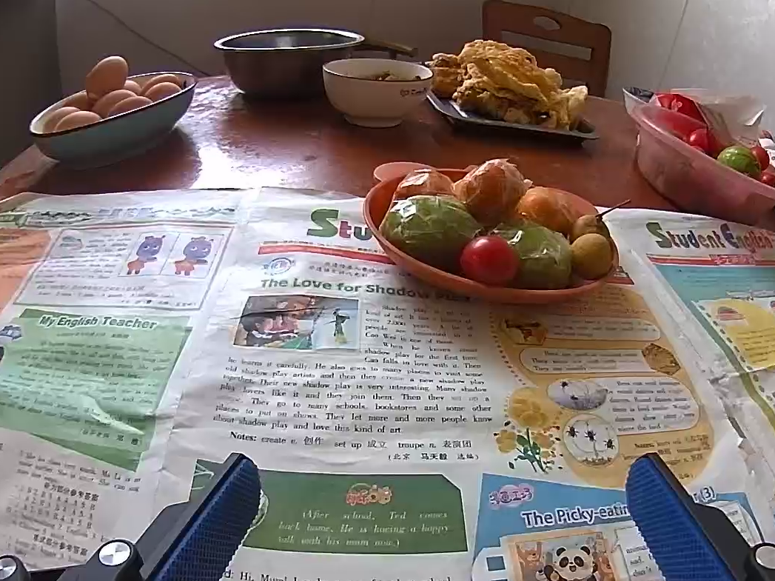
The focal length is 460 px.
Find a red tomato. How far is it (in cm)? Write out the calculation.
Position in the image: (489, 260)
Endpoints: (460, 254), (519, 264)
Span in the image = sqrt((519 - 460)**2 + (264 - 254)**2) = 60 px
Actual span ~ 3.0 cm
Distance = focal length * actual span / span in the image = 460 * 3.0 / 60 = 23.0 cm
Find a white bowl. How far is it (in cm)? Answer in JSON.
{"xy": [380, 87], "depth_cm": 37.6}
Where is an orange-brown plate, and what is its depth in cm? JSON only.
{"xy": [433, 279], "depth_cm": 22.9}
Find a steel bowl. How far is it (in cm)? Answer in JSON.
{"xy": [285, 55], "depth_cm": 40.5}
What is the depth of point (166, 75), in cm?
36.5
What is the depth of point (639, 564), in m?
0.15
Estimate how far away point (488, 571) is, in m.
0.15
